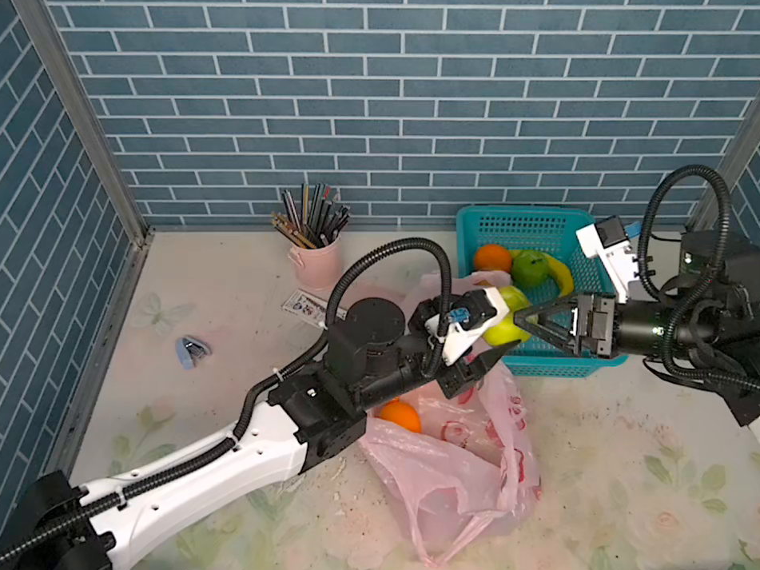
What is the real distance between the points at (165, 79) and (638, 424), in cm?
97.5
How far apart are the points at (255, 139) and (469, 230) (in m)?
0.438
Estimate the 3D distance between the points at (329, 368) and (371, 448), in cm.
22.8
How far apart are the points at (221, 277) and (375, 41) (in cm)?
53.2
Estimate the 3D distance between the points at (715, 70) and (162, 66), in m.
0.938
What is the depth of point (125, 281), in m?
1.206
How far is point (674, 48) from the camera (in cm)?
96.9
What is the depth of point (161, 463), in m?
0.476
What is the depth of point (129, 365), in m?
1.030
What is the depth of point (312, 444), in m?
0.547
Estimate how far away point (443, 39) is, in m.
0.951
